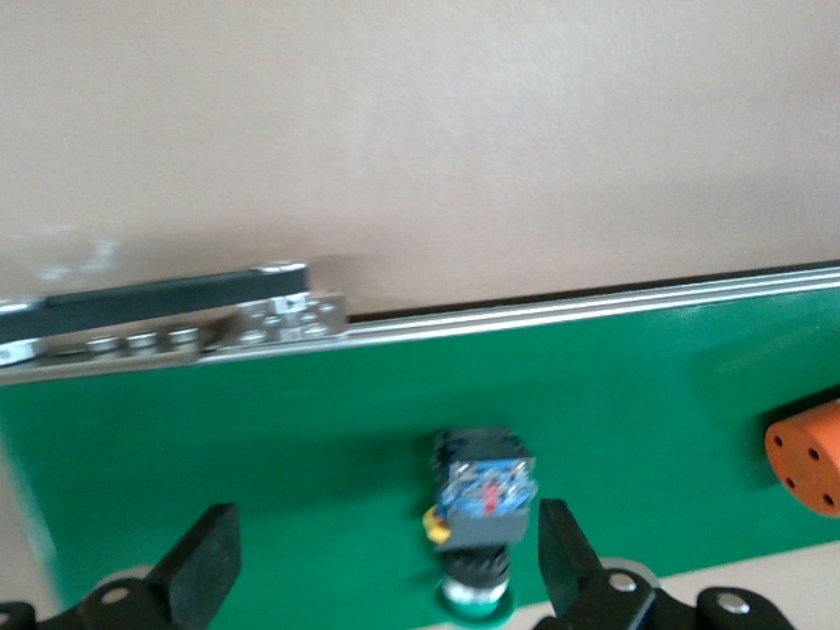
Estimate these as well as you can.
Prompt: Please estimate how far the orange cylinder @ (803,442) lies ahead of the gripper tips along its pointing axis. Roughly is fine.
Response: 6 centimeters.

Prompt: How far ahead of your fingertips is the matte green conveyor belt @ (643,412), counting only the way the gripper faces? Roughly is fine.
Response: 7 centimeters.

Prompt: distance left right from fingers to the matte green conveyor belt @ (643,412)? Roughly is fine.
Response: Right 11 centimeters.

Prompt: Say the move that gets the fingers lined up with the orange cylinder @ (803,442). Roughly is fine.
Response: Right 18 centimeters, up 0 centimeters.

